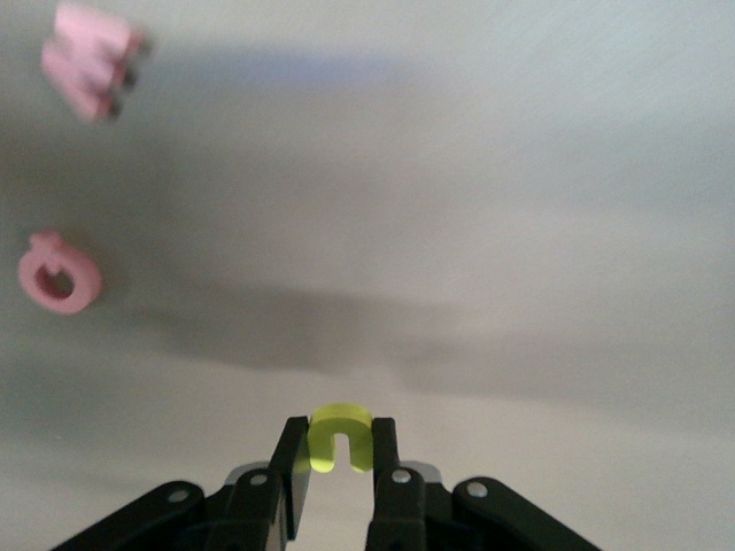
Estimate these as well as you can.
point [572, 161] camera range:
16.7 centimeters
farther from viewpoint point [686, 335] vs point [286, 467]:
point [686, 335]
more distant of point [592, 66] / point [509, 466]:
point [509, 466]
distance from camera to point [569, 18]:
14.7 centimeters
viewer distance to point [343, 149]:
17.0 centimeters
